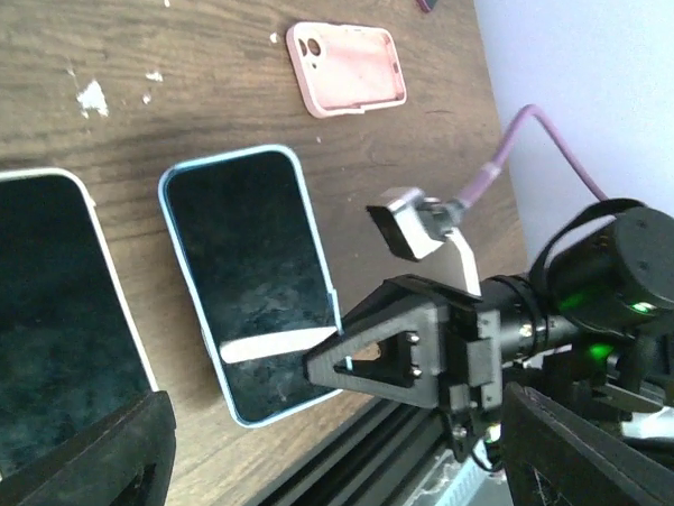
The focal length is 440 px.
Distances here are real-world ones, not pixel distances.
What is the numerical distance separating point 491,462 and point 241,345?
1.364 ft

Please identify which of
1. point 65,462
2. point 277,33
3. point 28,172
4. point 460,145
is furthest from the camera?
point 460,145

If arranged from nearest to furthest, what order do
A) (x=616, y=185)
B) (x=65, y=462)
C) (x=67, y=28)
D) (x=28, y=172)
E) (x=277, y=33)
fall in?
(x=65, y=462), (x=28, y=172), (x=67, y=28), (x=277, y=33), (x=616, y=185)

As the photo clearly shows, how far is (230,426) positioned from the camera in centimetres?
27.4

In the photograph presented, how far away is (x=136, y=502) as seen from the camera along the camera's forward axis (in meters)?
0.08

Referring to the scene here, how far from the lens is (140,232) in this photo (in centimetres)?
24.6

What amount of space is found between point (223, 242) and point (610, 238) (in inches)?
8.14

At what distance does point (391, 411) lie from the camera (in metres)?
0.40

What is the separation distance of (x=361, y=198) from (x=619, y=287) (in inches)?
8.82

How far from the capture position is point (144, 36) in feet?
0.86

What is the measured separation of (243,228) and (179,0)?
169 millimetres

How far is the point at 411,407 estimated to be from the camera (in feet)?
1.38

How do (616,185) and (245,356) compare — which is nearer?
(245,356)

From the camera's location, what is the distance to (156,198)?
256 mm

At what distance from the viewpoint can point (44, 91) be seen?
0.22 metres

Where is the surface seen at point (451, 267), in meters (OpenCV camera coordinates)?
(0.070, 0.009, 0.269)

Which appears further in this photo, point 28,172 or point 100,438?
point 28,172

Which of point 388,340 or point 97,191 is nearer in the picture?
point 97,191

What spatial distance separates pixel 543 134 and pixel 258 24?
538mm

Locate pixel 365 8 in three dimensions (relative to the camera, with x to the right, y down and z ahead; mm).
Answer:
(29, -250, 447)

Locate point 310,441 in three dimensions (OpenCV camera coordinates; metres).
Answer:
(-0.020, 0.139, 0.322)

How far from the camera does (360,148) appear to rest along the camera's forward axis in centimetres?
41.1

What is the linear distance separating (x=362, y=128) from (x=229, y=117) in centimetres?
15.4
